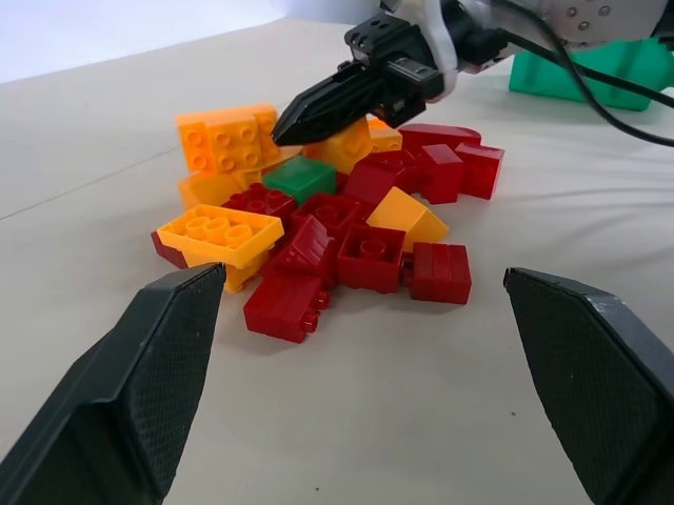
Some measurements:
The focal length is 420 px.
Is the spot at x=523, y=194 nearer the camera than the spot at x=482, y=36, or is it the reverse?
spot at x=482, y=36
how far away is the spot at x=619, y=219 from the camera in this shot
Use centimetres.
25.4
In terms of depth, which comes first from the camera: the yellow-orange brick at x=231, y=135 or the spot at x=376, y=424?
spot at x=376, y=424
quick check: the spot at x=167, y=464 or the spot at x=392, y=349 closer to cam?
spot at x=167, y=464
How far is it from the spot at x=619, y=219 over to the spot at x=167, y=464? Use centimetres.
28.1
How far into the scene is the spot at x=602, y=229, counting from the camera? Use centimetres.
24.5
